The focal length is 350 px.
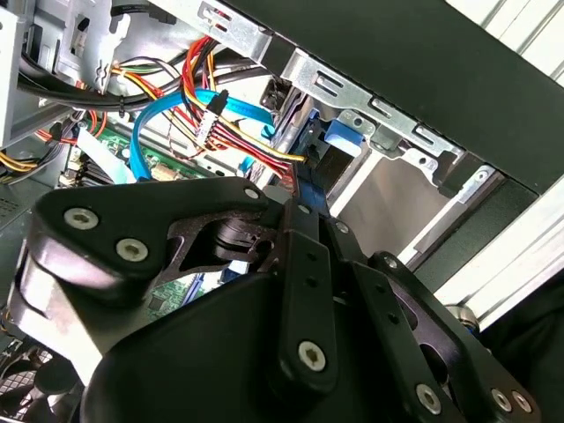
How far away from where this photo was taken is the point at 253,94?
0.971 feet

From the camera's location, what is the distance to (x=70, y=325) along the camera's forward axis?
2.61 inches

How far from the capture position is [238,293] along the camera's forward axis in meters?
0.08

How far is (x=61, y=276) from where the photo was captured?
6.7 centimetres

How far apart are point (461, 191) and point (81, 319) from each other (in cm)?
15.4

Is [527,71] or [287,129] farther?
[287,129]

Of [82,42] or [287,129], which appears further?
[82,42]

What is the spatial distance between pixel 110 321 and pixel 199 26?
4.15 inches

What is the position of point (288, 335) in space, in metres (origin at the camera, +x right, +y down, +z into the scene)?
(0.001, 0.024, 0.065)

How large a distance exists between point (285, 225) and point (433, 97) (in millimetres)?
78

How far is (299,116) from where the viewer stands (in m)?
0.18

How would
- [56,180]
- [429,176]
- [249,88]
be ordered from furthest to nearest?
[56,180] → [249,88] → [429,176]

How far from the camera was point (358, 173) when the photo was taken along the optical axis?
0.17 m

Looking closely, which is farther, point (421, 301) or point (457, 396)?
point (421, 301)

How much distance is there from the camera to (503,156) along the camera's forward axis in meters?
0.14

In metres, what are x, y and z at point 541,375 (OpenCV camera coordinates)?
(0.405, 0.258, 0.536)

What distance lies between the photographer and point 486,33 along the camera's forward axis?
120 mm

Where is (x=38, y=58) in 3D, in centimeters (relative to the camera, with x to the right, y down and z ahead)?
(-19.7, -12.3, 28.0)

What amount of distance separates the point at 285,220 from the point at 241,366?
0.05 meters

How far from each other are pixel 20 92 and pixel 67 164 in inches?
4.38

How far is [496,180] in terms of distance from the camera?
0.494 feet

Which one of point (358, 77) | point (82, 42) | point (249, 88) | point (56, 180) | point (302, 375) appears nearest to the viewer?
point (302, 375)

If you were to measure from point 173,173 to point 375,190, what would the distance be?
18.2 cm
